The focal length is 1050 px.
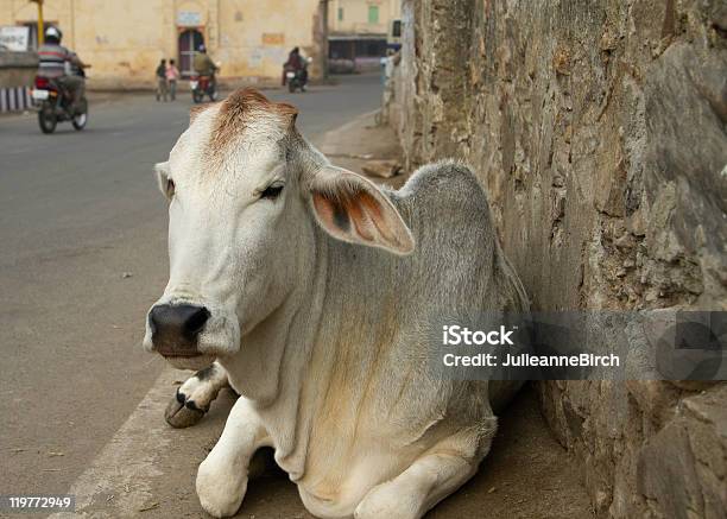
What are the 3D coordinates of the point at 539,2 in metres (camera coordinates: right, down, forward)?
(0.66, -0.96, 3.94)

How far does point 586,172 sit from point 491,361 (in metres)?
0.73

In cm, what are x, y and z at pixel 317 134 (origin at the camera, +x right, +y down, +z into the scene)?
(-71, -194, 1636)

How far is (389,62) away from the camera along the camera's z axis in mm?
17547

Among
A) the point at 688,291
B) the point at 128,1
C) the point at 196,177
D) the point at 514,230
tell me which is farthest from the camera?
the point at 128,1

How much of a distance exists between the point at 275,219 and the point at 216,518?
0.98 metres

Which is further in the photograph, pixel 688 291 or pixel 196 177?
pixel 196 177

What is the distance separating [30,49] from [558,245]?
85.4 ft

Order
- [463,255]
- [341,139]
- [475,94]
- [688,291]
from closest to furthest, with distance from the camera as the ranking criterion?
1. [688,291]
2. [463,255]
3. [475,94]
4. [341,139]

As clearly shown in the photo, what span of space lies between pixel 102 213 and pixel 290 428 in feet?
21.4

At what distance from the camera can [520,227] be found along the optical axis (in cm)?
414

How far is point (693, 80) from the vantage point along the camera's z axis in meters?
2.32

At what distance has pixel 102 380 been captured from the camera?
183 inches

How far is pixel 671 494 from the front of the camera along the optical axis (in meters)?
2.31

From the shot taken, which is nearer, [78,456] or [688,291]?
[688,291]

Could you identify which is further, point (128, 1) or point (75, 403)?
point (128, 1)

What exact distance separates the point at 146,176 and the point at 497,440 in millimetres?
8786

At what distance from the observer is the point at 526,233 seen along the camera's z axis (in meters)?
4.02

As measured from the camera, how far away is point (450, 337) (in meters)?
3.30

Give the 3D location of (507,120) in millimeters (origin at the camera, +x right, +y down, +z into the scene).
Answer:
(619, -596, 4516)

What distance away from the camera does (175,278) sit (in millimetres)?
2707

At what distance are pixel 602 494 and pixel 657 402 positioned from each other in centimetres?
55

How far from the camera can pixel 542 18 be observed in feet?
12.7
